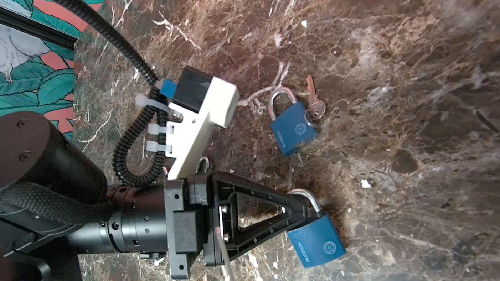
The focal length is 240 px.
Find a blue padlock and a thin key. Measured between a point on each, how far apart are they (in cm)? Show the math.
Blue padlock: at (293, 128), depth ≈ 22.2 cm
Thin key: at (317, 107), depth ≈ 22.0 cm
Offset in the image plane ≈ 2.8 cm
Depth offset = 22.2 − 22.0 = 0.2 cm
Distance = √(offset in the image plane² + depth offset²) = √(2.8² + 0.2²) = 2.8 cm
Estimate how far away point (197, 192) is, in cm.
16.2
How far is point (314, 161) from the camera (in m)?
0.223
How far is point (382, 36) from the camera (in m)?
0.190
